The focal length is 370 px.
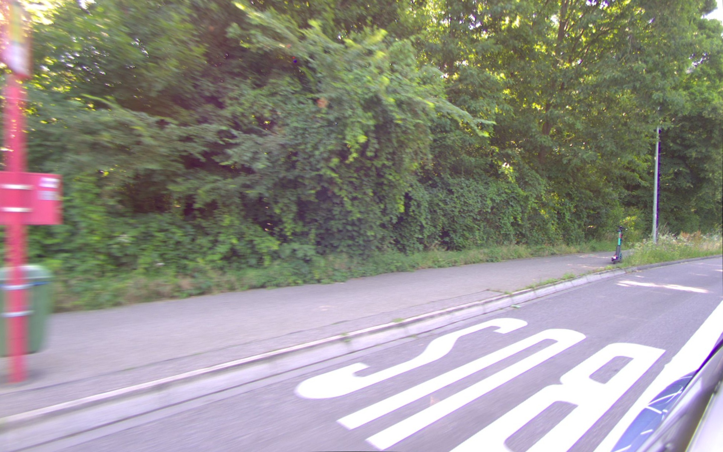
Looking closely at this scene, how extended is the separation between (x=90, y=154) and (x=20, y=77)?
14.3 ft

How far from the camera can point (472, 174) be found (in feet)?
54.7

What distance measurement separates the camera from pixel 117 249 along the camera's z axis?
6.43 meters

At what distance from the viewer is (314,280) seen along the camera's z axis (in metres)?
7.91

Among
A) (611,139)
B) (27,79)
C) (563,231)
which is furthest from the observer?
(563,231)

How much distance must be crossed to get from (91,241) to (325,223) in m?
5.14

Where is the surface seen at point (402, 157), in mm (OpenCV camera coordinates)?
(1228, -1665, 10066)

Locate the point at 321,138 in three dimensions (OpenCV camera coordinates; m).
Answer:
(-0.77, -1.73, 8.09)

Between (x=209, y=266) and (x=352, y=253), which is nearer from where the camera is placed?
(x=209, y=266)

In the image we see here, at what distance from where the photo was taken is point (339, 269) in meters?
8.61

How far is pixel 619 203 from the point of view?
71.4ft

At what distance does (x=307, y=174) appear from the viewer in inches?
334

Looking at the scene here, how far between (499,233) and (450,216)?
3.03m

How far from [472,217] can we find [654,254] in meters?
6.83

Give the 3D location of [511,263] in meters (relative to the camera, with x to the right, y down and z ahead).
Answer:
(4.90, 1.27, 11.85)

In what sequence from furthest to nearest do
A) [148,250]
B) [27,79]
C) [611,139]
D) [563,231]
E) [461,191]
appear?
[563,231] → [611,139] → [461,191] → [148,250] → [27,79]

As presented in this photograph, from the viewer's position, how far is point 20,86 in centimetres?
304

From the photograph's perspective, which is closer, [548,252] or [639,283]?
[639,283]

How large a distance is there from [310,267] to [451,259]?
4.75 m

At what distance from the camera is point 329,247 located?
9939mm

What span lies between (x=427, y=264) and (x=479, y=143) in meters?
6.18

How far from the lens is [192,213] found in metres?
9.36

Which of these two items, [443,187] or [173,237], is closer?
[173,237]
